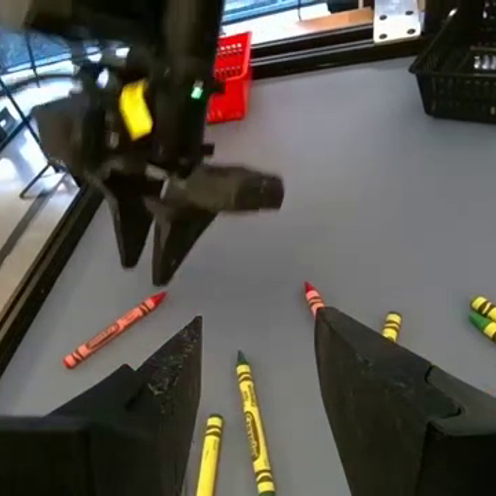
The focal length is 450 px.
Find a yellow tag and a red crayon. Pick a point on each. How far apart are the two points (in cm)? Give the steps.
Yellow tag: pixel (131, 102), depth: about 25.3 cm
Red crayon: pixel (141, 310), depth: about 34.6 cm
Difference in the image plane: about 13.0 cm
Depth difference = 34.6 - 25.3 = 9.3 cm
Straight-line distance = sqrt(difference in the image plane^2 + depth difference^2) = sqrt(13.0^2 + 9.3^2) = 16.0 cm
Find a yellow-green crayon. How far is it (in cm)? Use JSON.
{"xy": [487, 309], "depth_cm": 26.6}
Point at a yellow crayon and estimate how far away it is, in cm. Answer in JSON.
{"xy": [214, 420], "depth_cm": 26.7}
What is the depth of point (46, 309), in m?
0.385
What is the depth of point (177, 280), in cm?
36.5
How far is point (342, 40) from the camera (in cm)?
55.6
